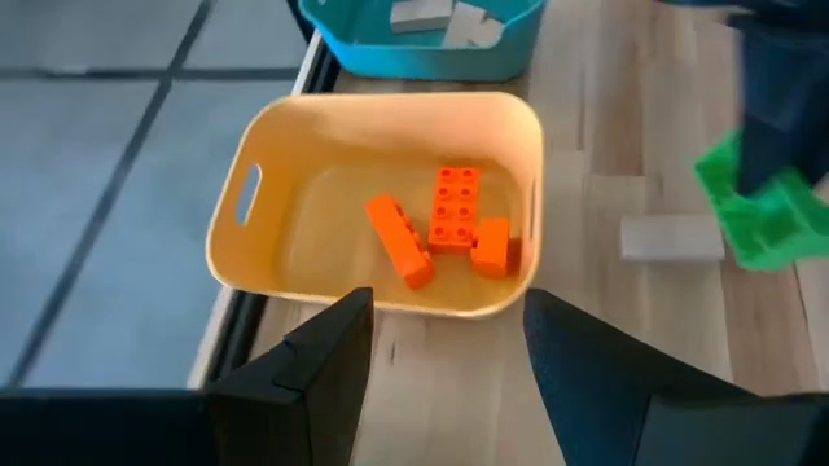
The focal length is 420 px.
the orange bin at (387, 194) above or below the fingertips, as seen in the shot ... above
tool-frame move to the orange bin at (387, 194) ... left 33 mm, down 21 mm, forward 205 mm
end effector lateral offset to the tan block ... right 165 mm
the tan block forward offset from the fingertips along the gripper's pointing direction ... 176 mm
